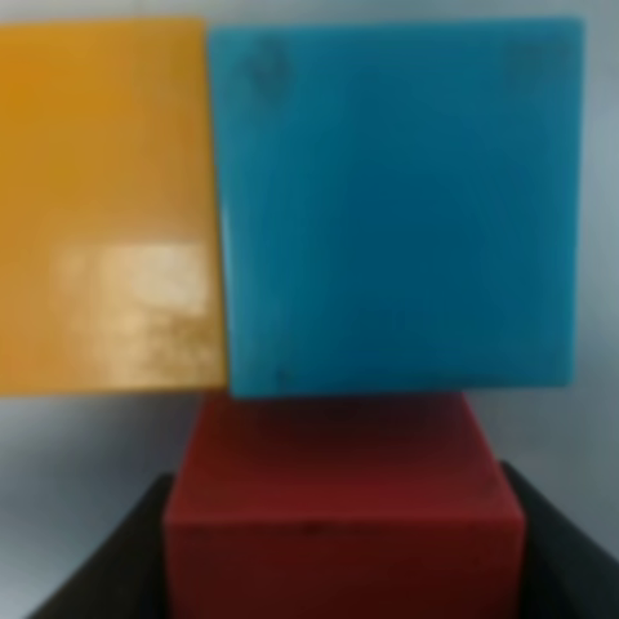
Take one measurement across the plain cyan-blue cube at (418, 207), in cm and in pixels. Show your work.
True span ≈ 3.6 cm
Edges: (220, 212), (576, 204)
Apparent span = √((576 − 220)² + (212 − 204)²) = 356 px
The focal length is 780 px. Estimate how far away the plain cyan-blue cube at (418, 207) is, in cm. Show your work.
Depth = focal length × true span / apparent span = 780 × 3.6 / 356 = 7.9 cm
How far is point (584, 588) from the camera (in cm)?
9.1
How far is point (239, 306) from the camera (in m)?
0.082
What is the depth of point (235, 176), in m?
0.080
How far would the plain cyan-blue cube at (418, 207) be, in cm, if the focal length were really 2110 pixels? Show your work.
Depth = focal length × true span / apparent span = 2110 × 3.6 / 356 = 21.3 cm
